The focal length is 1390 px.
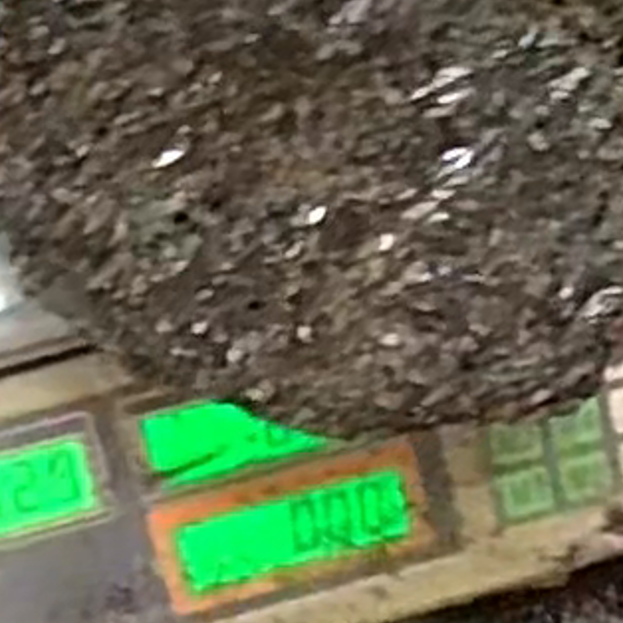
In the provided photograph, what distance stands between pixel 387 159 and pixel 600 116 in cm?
5.4

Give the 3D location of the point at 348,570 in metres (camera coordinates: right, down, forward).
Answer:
(0.011, 0.074, 0.410)

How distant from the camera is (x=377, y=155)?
0.34 m

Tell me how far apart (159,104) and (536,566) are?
17.4 cm

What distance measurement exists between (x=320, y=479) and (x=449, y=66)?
0.415 feet

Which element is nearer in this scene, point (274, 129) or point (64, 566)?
point (274, 129)

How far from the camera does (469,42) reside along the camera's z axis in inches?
13.92

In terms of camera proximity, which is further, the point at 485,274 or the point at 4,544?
the point at 4,544

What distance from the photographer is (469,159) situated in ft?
1.12

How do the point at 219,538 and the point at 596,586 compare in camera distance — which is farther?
the point at 596,586

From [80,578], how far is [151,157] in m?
0.13

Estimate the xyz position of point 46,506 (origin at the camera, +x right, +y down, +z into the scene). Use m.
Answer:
(-0.074, 0.054, 0.399)

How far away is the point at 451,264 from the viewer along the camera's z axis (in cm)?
33.1

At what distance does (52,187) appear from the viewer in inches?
13.90

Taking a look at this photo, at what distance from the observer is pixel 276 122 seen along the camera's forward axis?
353 millimetres

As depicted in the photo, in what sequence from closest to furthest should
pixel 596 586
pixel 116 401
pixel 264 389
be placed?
pixel 264 389 < pixel 116 401 < pixel 596 586

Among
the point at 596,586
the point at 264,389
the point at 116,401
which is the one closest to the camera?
the point at 264,389

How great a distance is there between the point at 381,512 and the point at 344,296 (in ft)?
0.32

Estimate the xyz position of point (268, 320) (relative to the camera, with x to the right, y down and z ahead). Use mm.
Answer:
(-10, 2, 332)

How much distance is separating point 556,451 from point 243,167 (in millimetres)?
129

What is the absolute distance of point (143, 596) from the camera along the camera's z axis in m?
0.41

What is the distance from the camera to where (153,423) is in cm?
39.5

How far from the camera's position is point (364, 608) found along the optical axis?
0.41 m
